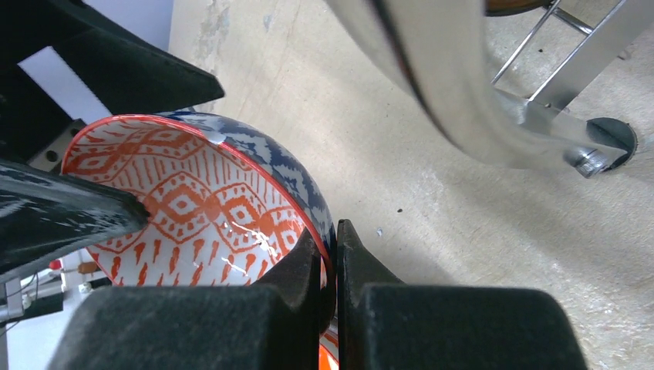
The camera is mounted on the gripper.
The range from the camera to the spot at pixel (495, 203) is 18.4 centimeters.
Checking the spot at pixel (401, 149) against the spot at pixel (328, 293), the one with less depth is the spot at pixel (328, 293).
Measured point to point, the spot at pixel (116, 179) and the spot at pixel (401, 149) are 16.7 centimeters apart.
